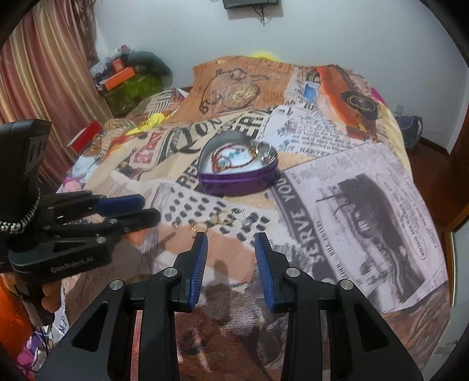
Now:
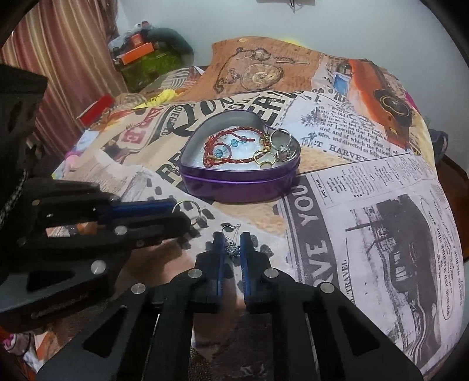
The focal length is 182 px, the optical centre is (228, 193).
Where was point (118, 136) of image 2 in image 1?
[129, 158]
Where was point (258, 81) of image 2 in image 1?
[238, 99]
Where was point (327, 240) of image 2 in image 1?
[304, 208]
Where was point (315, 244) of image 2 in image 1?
[296, 211]
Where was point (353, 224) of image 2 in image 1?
[320, 197]
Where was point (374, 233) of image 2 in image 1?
[337, 201]
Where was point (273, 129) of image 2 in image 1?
[257, 142]
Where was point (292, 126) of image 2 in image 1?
[271, 137]
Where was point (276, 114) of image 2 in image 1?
[257, 130]
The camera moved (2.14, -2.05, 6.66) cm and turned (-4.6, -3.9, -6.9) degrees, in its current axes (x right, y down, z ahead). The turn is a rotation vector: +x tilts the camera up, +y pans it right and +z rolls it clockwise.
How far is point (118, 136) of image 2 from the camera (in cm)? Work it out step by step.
In image 1: (129, 158)
Lens distortion: too large to triangulate
Depth by eye: about 26.0 cm
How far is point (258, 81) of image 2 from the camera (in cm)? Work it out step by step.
In image 1: (238, 99)
Lens distortion: too large to triangulate
Depth by eye: about 44.3 cm
